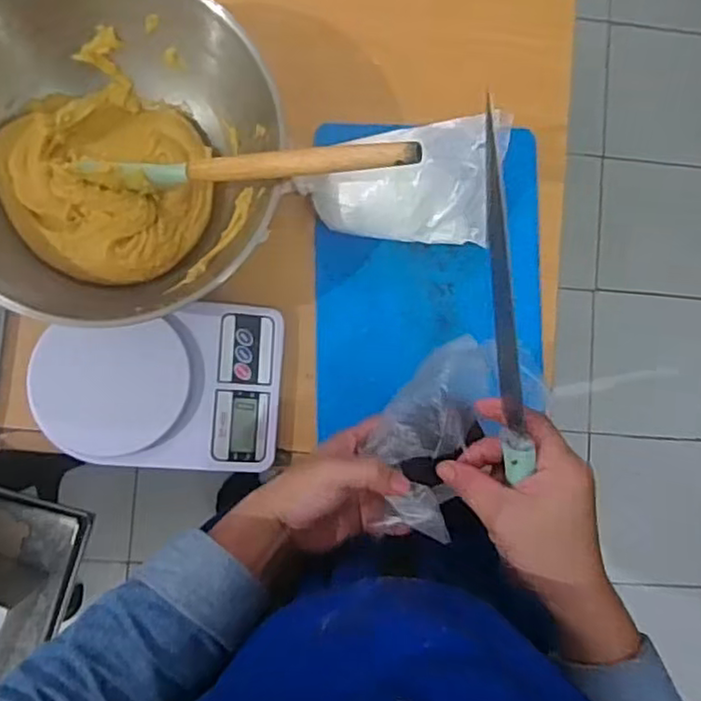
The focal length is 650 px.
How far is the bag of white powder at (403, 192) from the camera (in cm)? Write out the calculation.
Edges: (295, 181), (485, 195)
Actual span ≈ 16.1 cm
Span in the image = sqrt((485 - 295)^2 + (195 - 181)^2) = 191 px
Distance from the camera = focal length * actual span / span in the image = 650 * 16.1 / 191 = 54.8 cm
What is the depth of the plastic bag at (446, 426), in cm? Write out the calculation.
Edges: (496, 359), (376, 525)
Actual span ≈ 13.2 cm
Span in the image = sqrt((496 - 376)^2 + (525 - 359)^2) = 205 px
Distance from the camera = focal length * actual span / span in the image = 650 * 13.2 / 205 = 41.9 cm
